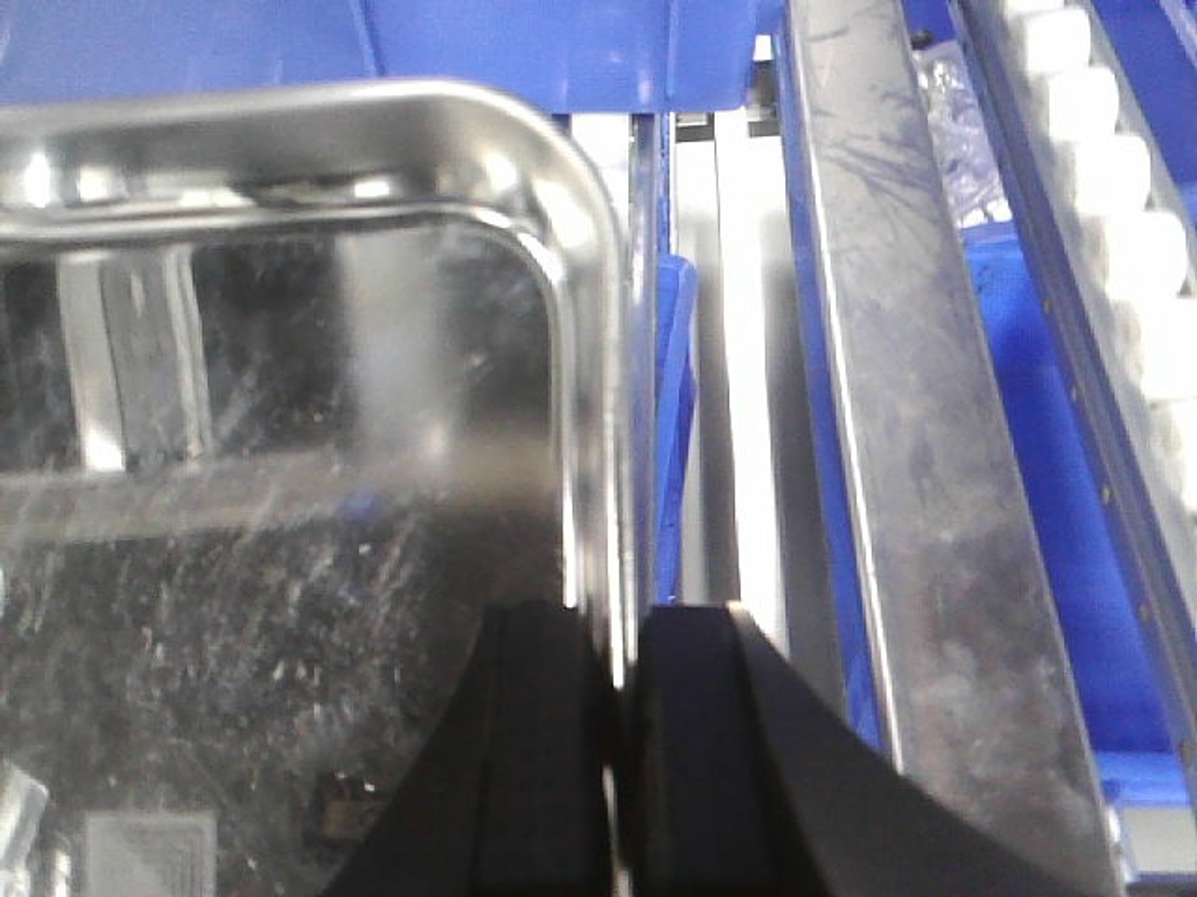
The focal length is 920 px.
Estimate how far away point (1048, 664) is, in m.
0.19
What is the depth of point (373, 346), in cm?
21.0
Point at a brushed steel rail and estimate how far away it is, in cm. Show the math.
Location: (917, 469)
Endpoints: (845, 474), (1009, 435)
Size in pixels = √((1009 − 845)² + (474 − 435)²) = 169 px
True size ≈ 4.1 cm
Distance from the camera = focal length × true size ÷ size in pixels = 920 × 4.1 ÷ 169 = 22.3 cm
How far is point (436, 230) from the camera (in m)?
0.21
